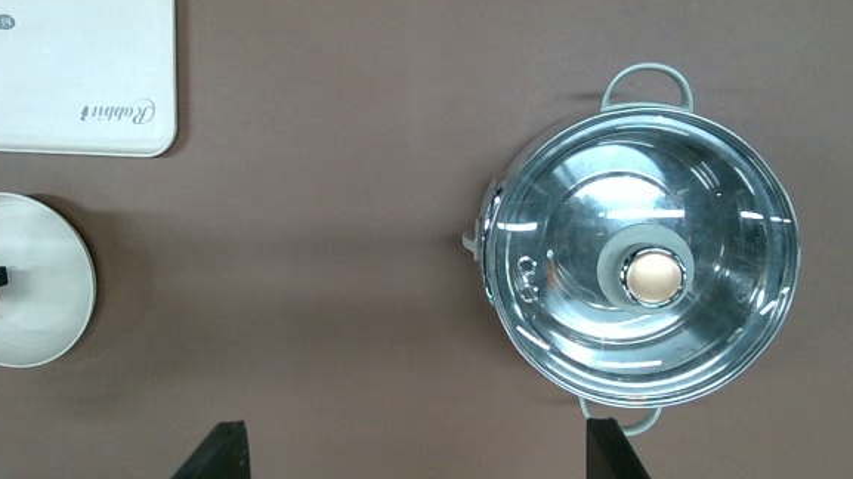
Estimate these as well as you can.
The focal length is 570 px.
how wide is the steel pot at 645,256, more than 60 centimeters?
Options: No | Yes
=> No
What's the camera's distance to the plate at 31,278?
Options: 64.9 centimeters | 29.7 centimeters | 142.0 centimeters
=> 64.9 centimeters
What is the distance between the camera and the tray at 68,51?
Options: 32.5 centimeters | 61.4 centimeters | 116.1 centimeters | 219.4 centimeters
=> 61.4 centimeters
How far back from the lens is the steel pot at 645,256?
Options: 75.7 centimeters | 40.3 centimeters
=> 40.3 centimeters
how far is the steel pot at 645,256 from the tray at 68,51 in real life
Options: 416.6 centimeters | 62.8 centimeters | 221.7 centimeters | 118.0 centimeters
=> 62.8 centimeters
